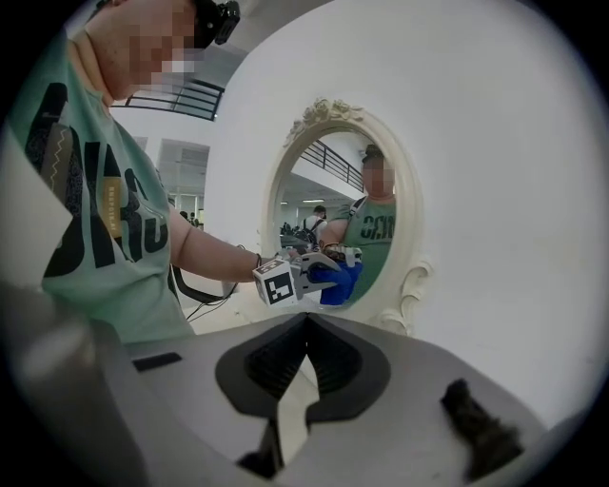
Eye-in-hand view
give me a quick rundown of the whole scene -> A person in a green printed T-shirt is at the left, holding a gripper tool with a blue wad in front of an ornate oval mirror by a white wall. The mirror shows their reflection and someone else in the background. The camera's own dark gripper jaws are at the bottom of the view.
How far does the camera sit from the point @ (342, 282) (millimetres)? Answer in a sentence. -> It's about 332 mm away.
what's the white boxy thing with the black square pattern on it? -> a marker cube
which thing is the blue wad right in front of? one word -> mirror
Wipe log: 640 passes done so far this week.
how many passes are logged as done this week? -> 640 passes are logged as done this week.
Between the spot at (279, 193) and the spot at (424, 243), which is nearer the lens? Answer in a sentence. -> It's the spot at (424, 243).
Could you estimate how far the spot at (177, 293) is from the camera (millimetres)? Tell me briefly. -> Roughly 614 mm from the viewpoint.
